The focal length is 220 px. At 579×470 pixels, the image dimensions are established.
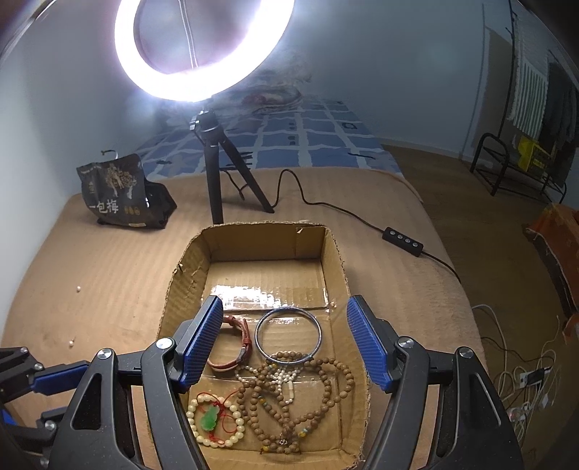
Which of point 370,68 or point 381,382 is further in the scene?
point 370,68

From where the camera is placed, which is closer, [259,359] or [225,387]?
[225,387]

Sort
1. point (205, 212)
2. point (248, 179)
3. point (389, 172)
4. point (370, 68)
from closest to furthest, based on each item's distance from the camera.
point (248, 179) < point (205, 212) < point (389, 172) < point (370, 68)

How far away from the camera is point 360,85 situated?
3.778 feet

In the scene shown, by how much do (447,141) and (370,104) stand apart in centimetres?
74.6

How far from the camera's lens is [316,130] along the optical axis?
730 mm

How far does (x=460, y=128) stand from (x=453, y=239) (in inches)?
47.34

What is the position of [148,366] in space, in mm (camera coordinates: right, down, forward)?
(-47, 44, 58)

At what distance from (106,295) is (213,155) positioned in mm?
276

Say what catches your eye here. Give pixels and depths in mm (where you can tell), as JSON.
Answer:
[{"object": "pale bead bracelet", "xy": [232, 439]}, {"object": "tripod", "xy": [217, 174], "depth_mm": 290}, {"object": "box", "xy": [337, 253], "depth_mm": 230}]

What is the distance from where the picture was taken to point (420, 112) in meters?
1.206

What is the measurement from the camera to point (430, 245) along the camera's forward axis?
31.8 cm

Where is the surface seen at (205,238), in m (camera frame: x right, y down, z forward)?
(-0.101, -0.003, 0.269)

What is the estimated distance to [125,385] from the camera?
5.6 centimetres

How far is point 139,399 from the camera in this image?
0.540 feet

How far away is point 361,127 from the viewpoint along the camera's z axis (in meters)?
0.785

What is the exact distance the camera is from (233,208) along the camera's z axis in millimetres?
397

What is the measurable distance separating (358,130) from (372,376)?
868mm
